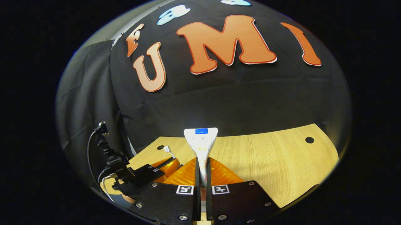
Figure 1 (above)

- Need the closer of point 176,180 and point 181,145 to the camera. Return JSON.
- {"result": "point 176,180"}
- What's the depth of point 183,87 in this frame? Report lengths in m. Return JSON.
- {"result_m": 0.483}
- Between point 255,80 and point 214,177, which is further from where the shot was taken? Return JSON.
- {"result": "point 255,80"}
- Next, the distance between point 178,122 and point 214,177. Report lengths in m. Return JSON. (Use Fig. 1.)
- {"result_m": 0.553}
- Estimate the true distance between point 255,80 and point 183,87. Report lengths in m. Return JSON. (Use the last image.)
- {"result_m": 0.345}
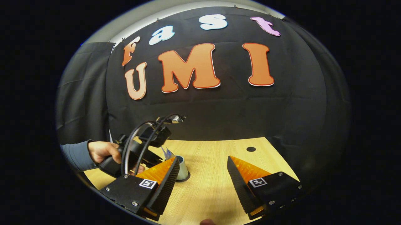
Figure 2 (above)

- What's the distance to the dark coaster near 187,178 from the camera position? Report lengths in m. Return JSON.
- {"result_m": 0.332}
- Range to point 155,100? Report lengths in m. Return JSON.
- {"result_m": 0.646}
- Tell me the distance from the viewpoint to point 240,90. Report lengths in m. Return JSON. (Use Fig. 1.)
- {"result_m": 0.396}
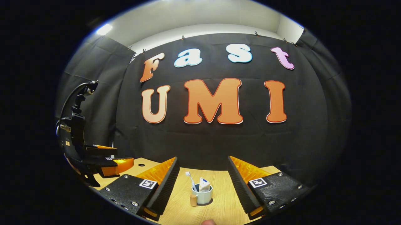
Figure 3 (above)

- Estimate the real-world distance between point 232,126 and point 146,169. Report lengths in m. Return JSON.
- {"result_m": 0.679}
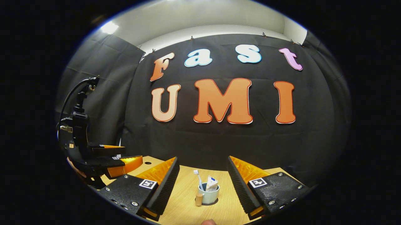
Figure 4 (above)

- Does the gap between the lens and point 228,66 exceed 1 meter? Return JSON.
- {"result": false}
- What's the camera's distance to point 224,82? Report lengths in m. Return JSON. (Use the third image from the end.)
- {"result_m": 0.504}
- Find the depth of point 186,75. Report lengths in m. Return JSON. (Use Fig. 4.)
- {"result_m": 0.711}
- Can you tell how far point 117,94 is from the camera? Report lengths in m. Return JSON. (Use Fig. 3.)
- {"result_m": 0.756}
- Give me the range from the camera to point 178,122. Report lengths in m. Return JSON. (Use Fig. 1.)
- {"result_m": 0.614}
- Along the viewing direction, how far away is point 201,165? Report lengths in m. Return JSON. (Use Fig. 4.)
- {"result_m": 0.614}
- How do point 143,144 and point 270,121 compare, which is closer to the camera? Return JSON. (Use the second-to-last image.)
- {"result": "point 270,121"}
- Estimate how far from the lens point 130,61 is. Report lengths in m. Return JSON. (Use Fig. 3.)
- {"result_m": 0.892}
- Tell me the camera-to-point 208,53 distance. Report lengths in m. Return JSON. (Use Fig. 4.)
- {"result_m": 0.671}
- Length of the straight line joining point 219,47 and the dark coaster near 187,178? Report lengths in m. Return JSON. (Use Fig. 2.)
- {"result_m": 0.756}
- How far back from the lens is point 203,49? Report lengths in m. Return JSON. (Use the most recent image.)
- {"result_m": 0.689}
